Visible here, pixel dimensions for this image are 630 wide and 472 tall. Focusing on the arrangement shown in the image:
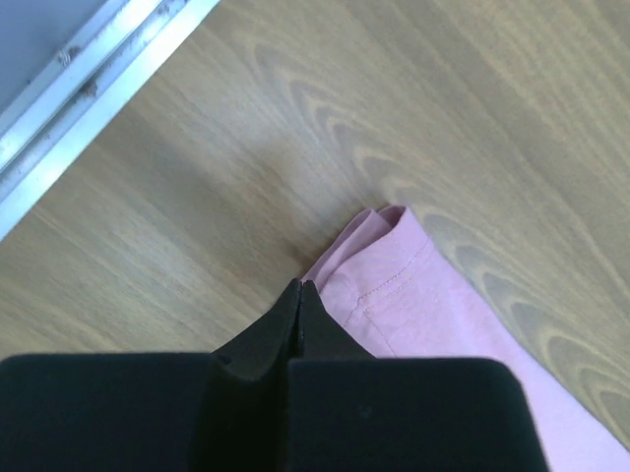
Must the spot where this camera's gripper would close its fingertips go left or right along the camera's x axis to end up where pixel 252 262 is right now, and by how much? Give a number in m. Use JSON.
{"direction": "left", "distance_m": 0.026}

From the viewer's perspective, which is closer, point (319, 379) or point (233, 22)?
point (319, 379)

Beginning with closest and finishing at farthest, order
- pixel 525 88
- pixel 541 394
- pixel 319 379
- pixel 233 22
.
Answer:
pixel 319 379, pixel 233 22, pixel 525 88, pixel 541 394

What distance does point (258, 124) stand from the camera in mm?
183

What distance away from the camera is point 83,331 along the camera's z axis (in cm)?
18.8

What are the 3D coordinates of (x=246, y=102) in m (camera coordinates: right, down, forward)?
(-0.033, -0.065, 0.180)

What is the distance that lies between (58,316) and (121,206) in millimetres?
63

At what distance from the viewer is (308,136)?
0.187 metres

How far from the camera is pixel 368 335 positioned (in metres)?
0.205

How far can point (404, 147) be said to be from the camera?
0.639ft

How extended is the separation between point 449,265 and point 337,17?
13.7 cm

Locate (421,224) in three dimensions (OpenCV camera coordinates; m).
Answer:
(0.055, -0.008, 0.204)

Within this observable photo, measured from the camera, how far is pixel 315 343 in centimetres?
8.6

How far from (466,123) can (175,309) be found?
17.6 cm

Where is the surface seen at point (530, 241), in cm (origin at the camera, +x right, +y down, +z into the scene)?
(11.9, 0.0, 21.5)

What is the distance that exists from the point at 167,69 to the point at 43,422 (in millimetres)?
176

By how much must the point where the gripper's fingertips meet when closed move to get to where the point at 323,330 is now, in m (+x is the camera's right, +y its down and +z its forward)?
(0.008, 0.003, -0.055)

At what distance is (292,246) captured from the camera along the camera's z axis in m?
0.196

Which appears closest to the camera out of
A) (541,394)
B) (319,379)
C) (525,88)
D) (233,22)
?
(319,379)

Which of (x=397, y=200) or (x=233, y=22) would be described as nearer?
(x=233, y=22)

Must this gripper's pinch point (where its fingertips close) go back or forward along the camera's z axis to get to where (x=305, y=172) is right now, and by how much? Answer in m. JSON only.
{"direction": "forward", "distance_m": 0.041}

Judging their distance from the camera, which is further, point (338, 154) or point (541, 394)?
point (541, 394)

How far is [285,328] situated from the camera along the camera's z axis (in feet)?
0.314

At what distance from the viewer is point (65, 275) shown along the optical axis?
18.2 cm

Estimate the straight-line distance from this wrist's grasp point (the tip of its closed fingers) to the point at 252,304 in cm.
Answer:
5.8

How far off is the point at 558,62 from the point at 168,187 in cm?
20.8

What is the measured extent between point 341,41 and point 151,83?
0.295 feet
